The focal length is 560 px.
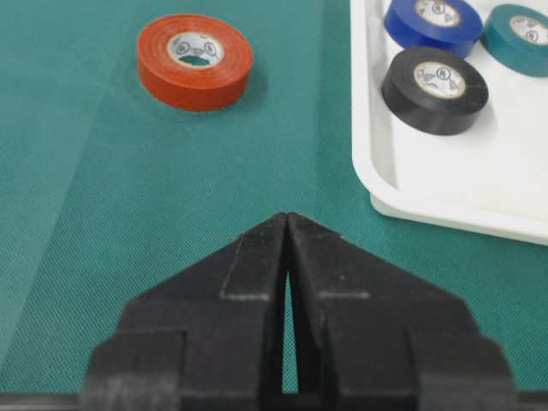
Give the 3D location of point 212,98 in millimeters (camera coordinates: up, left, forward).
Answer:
(69, 35, 333)

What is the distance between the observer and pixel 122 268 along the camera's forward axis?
270 millimetres

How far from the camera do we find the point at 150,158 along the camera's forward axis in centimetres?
31.3

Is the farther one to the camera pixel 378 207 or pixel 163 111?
pixel 163 111

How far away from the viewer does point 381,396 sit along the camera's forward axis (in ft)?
0.232

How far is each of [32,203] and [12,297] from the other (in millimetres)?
54

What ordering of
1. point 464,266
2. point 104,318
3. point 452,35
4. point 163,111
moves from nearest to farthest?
point 104,318 → point 464,266 → point 163,111 → point 452,35

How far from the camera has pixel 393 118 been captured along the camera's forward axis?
0.353 metres

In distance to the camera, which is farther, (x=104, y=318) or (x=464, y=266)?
(x=464, y=266)

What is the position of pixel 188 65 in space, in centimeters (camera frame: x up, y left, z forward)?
(8.9, 4.9, 33.4)

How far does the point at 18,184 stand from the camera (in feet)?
0.961

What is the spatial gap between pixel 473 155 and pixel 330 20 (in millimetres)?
149

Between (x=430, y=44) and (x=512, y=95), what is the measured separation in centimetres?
6.6

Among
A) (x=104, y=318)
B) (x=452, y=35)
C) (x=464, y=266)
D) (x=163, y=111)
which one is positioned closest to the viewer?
(x=104, y=318)

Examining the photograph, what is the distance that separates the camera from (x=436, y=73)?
0.358 meters

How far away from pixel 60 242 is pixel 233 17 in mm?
214

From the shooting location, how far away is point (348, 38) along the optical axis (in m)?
0.398

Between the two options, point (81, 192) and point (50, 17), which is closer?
point (81, 192)

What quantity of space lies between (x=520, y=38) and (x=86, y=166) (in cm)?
30.5

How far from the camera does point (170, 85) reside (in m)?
0.325

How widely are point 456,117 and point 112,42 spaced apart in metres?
0.227

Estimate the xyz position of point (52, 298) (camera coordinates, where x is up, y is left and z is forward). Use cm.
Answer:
(-3.9, 10.0, 25.7)

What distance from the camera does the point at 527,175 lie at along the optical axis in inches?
13.28
